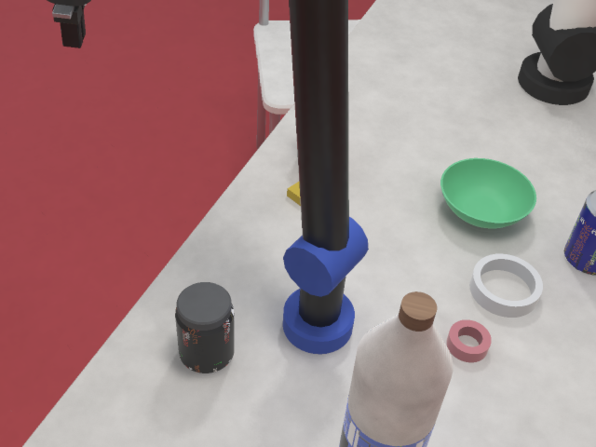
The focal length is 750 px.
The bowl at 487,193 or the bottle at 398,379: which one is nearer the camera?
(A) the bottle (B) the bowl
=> (A)
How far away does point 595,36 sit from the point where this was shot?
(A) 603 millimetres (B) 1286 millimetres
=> (B)
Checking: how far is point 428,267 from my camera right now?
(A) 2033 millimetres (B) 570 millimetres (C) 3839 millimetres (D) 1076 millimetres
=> (D)
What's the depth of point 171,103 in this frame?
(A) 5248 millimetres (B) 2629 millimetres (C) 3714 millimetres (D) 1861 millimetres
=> (B)
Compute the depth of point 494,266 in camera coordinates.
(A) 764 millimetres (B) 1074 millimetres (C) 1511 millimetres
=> (B)
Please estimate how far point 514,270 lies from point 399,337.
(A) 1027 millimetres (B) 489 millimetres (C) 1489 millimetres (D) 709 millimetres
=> (B)
